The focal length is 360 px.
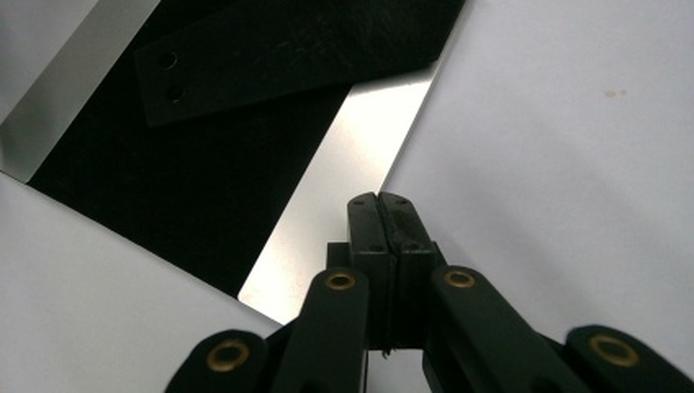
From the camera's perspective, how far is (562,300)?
0.409 ft

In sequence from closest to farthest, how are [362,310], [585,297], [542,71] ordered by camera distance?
1. [362,310]
2. [585,297]
3. [542,71]

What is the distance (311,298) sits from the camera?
0.212 ft

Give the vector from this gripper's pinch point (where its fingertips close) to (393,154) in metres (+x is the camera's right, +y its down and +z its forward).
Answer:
(0.010, -0.023, 0.028)

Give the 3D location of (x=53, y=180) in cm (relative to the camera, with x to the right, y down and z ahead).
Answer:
(-12.1, -0.6, 14.6)

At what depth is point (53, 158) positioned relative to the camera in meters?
0.15

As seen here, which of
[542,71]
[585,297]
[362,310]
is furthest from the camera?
[542,71]

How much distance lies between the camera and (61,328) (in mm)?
131

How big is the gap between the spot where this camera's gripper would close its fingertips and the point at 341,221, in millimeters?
25

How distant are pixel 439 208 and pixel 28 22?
210 mm

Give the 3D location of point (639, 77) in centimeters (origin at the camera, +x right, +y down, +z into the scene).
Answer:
(12.0, -4.9, 14.5)

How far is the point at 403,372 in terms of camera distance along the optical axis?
0.397 feet

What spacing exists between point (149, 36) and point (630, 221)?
8.31 inches

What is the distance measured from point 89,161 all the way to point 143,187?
1.11 inches

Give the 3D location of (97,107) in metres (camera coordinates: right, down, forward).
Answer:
(-0.108, -0.039, 0.153)

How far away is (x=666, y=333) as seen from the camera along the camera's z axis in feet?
0.39

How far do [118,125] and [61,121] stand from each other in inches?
1.13

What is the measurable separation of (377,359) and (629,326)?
3.44 inches

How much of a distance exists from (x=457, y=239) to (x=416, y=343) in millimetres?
61

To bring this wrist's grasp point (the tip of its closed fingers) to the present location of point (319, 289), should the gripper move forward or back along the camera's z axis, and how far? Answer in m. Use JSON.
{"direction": "back", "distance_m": 0.045}

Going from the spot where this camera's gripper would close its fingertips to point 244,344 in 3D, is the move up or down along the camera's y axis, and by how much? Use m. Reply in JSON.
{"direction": "down", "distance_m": 0.017}

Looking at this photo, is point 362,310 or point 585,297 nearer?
point 362,310

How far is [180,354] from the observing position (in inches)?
4.96

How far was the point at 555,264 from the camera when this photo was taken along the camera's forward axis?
0.13 meters

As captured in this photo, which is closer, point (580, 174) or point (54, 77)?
point (580, 174)

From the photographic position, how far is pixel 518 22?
154 mm

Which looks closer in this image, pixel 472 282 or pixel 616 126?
pixel 472 282
